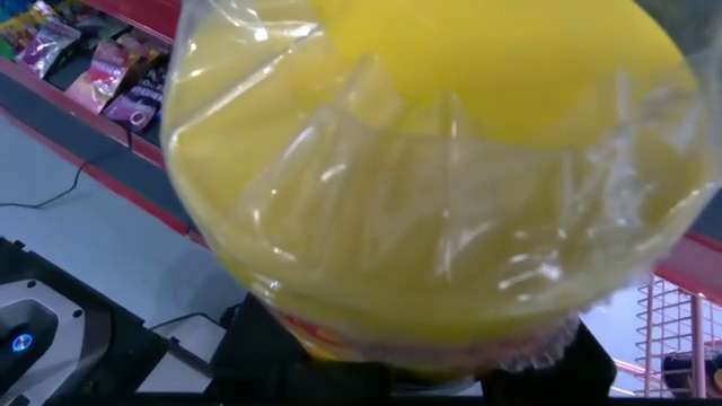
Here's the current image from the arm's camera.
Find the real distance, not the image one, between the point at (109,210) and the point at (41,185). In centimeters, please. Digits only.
26.7

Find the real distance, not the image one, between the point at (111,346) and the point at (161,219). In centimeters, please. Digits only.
94.1

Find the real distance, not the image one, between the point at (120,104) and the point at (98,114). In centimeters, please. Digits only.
5.3

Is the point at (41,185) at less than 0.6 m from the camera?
no

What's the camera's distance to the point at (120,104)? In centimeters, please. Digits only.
79.6

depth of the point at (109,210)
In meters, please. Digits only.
1.255

